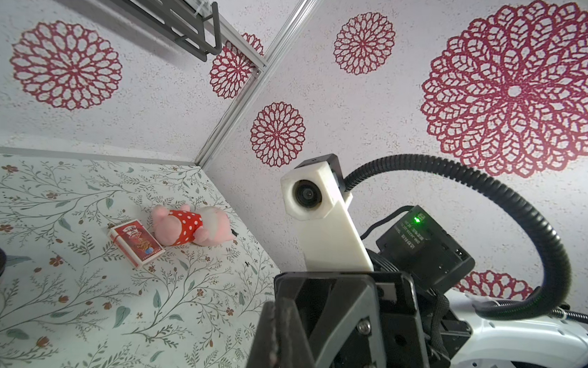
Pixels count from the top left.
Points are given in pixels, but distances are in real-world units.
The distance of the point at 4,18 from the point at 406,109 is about 821 millimetres.
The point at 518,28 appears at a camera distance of 571 millimetres.
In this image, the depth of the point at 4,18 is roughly 321 millimetres.
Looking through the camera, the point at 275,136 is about 803 millimetres away.
